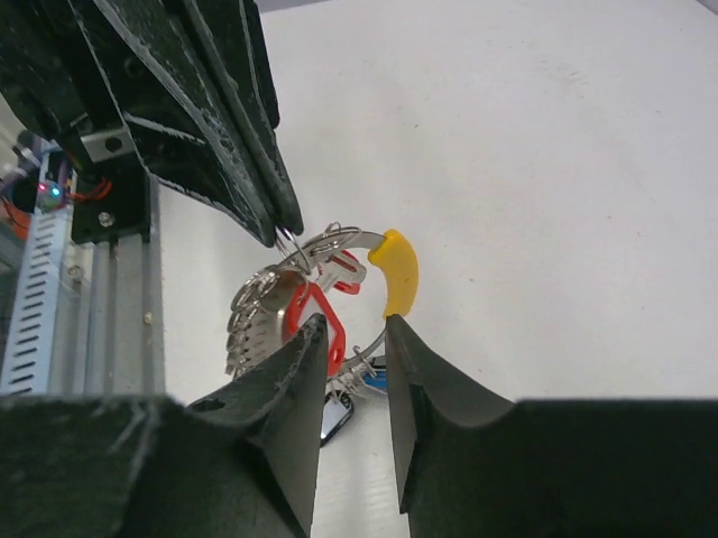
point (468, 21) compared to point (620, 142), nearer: point (620, 142)
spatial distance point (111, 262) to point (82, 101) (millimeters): 137
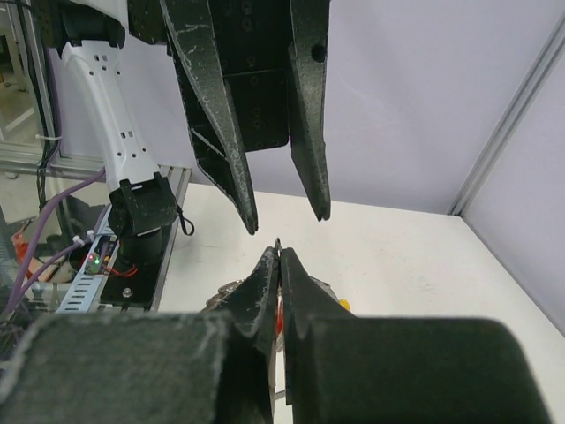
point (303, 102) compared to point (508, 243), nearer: point (303, 102)
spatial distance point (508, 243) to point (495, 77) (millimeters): 373
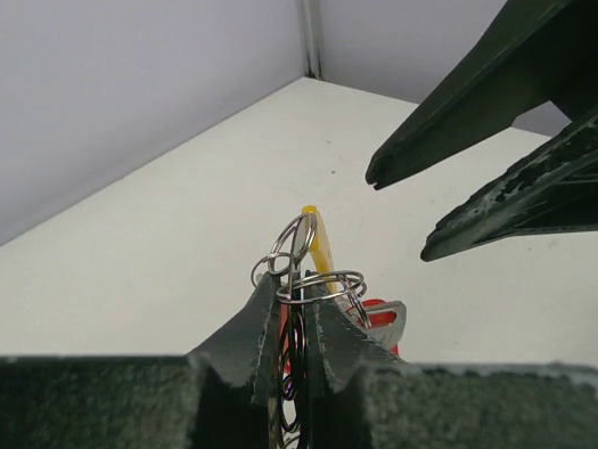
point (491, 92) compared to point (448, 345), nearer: point (491, 92)
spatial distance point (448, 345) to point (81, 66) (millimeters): 557
